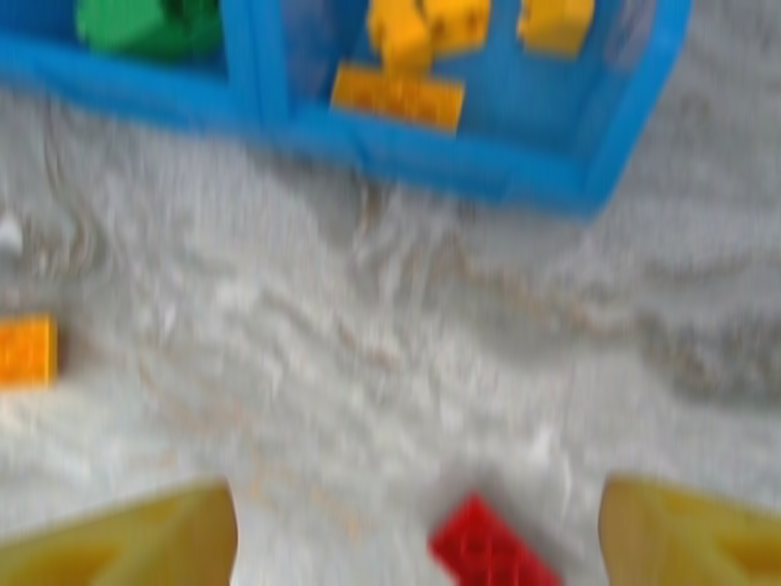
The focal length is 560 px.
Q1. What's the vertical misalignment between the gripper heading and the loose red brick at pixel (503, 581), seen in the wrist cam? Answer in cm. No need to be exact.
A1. down 14 cm

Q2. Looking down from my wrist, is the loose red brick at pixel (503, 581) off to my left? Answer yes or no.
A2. no

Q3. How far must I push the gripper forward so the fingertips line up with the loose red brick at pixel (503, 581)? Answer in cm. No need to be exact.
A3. roughly 10 cm

